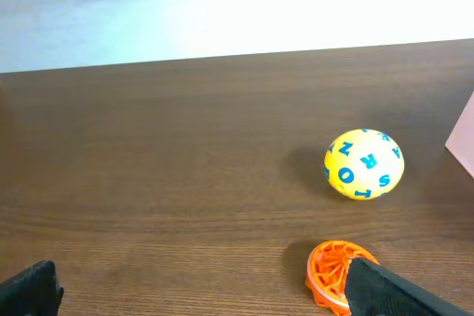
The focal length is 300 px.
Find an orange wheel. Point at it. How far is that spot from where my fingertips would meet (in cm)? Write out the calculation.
Where the fingertips would meet: pixel (203, 275), depth: about 9.5 cm
Orange wheel: pixel (334, 273), depth: about 21.4 cm
Ahead = object depth - fingertip depth = 21.4 - 9.5 = 11.9 cm
Right of the fingertips: about 9.2 cm
Down from the fingertips: about 4.1 cm
Distance = sqrt(ahead^2 + right^2 + down^2) = sqrt(11.9^2 + 9.2^2 + 4.1^2) = 15.6 cm
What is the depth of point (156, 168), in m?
0.36
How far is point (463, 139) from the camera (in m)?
0.31
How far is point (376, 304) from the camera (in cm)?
7.9
